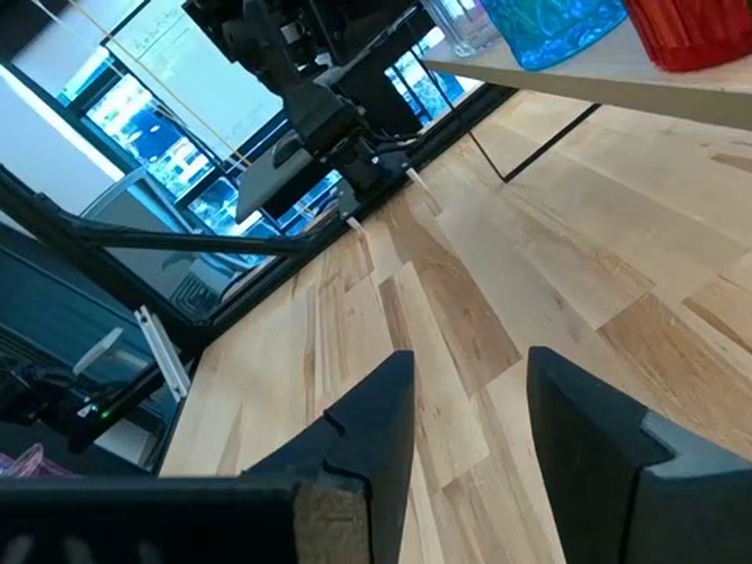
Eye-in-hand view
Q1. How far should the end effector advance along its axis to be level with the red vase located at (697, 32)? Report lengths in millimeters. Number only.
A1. 49

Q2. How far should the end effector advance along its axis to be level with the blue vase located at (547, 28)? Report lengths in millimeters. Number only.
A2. 130

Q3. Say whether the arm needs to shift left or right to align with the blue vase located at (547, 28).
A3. right

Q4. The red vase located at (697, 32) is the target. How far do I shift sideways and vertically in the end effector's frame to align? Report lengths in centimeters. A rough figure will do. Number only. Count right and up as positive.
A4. [6, 7]

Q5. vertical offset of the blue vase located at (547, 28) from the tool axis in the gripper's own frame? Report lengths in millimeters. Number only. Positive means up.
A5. 80

